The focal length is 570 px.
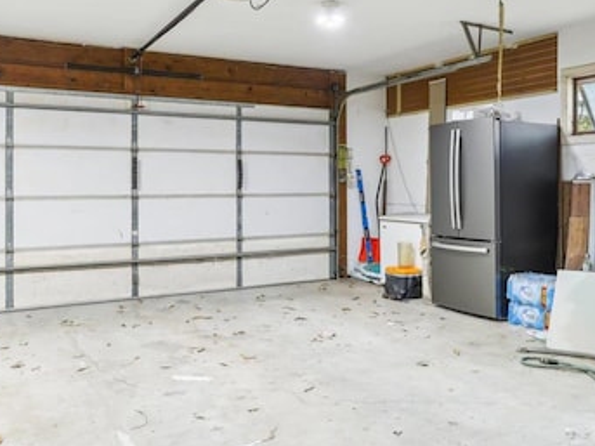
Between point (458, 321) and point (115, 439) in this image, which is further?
point (458, 321)

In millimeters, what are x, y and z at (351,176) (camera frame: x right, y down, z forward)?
(775, -670, 8025)

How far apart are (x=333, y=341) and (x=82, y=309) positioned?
9.73 ft

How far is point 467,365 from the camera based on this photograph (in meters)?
4.14

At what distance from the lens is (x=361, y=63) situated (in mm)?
7342

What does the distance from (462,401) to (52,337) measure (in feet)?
11.7

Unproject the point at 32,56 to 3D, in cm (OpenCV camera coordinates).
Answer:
(-285, -181, 626)

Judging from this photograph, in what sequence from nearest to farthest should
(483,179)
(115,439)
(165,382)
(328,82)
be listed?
(115,439) → (165,382) → (483,179) → (328,82)

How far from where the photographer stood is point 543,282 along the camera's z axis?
4.96 metres

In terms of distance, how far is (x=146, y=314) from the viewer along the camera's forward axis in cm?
601

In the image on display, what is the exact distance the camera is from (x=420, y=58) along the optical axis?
7.00 m

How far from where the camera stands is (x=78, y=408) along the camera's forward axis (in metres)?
3.57

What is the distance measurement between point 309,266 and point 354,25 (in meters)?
3.45

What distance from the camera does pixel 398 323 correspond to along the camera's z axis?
5397 mm

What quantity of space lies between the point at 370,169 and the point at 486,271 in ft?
10.3

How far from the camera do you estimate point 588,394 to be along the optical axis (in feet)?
11.4

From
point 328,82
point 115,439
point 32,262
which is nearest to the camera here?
point 115,439

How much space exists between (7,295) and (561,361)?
17.7ft

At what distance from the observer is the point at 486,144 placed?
17.4 feet

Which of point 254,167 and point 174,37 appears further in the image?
point 254,167

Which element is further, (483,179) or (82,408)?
(483,179)

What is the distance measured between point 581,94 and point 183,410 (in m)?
4.73

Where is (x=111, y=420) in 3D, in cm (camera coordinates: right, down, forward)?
(-103, 110, 338)
